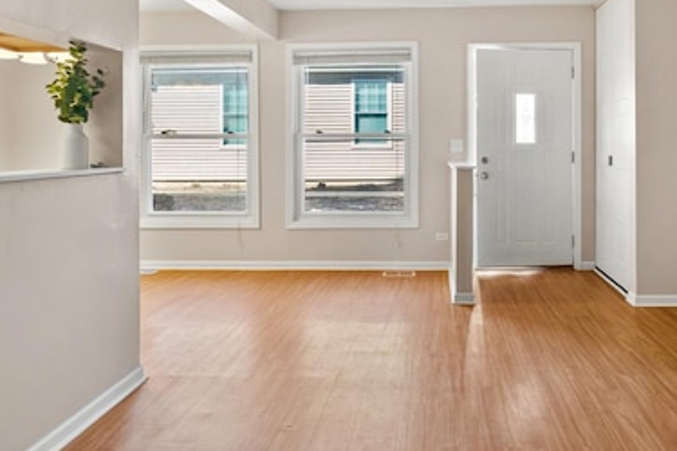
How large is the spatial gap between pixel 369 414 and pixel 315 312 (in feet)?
6.16

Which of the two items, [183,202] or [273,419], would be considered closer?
[273,419]

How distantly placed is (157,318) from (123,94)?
79.1 inches

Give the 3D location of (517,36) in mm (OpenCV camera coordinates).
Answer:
(1725, -1820, 6044)

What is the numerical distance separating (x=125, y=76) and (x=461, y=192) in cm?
267

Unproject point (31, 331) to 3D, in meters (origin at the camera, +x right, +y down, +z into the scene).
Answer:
(-1.15, 0.39, 2.60)

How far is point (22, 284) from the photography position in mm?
2548

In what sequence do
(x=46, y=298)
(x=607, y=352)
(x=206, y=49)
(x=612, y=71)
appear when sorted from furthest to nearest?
(x=206, y=49)
(x=612, y=71)
(x=607, y=352)
(x=46, y=298)

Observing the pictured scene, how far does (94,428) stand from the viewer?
2.94m

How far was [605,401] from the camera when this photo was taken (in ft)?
9.82

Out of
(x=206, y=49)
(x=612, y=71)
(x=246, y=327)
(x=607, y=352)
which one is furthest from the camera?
(x=206, y=49)

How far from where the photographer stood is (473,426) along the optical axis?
2.78 metres

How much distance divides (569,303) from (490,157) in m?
1.91

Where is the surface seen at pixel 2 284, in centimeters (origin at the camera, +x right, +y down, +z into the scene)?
(-118, 20, 244)

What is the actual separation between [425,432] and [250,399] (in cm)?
89

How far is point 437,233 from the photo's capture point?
6.34m

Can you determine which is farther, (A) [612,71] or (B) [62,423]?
(A) [612,71]

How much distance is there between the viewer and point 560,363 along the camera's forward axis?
11.6 feet

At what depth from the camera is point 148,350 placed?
403 centimetres

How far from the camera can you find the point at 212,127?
261 inches

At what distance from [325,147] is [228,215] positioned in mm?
1187

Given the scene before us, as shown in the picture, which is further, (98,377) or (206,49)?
(206,49)

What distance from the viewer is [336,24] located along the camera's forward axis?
248 inches
